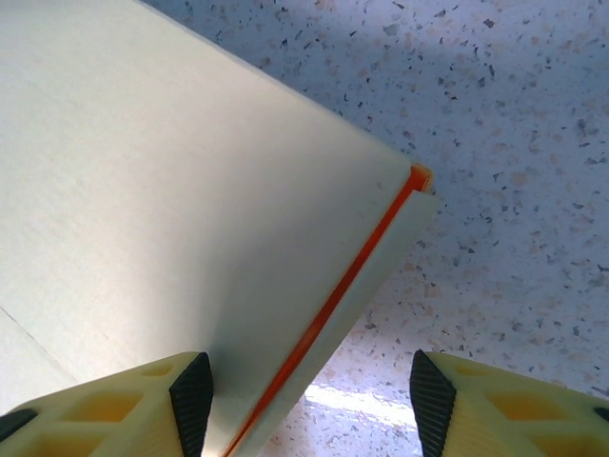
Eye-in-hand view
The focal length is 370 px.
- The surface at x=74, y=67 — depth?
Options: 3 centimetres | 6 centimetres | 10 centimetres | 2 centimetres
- 10 centimetres
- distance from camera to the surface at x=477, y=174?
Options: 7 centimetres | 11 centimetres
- 11 centimetres
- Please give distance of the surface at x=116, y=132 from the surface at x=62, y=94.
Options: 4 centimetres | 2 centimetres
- 2 centimetres
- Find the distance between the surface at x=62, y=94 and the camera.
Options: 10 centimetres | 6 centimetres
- 10 centimetres
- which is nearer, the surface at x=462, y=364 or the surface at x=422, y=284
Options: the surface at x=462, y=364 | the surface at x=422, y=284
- the surface at x=462, y=364
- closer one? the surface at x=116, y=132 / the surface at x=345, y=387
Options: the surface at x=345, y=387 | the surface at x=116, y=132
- the surface at x=116, y=132
